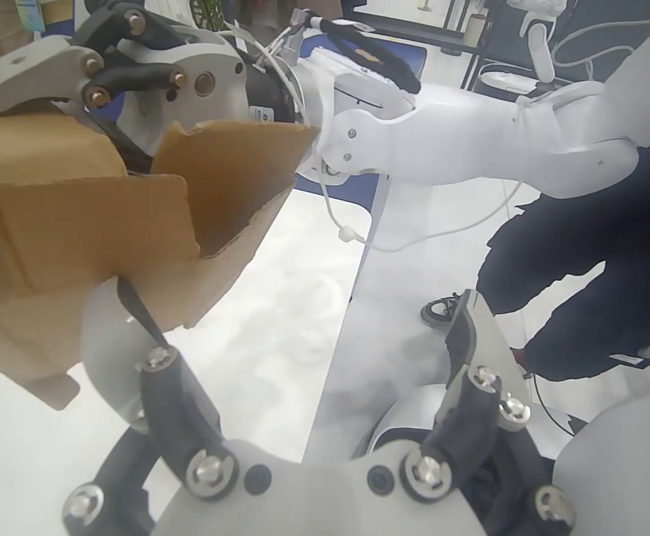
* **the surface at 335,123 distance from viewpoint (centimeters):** 23
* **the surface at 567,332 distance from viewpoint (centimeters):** 72
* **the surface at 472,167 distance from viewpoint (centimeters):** 30
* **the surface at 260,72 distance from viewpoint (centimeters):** 18
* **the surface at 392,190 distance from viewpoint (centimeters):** 186
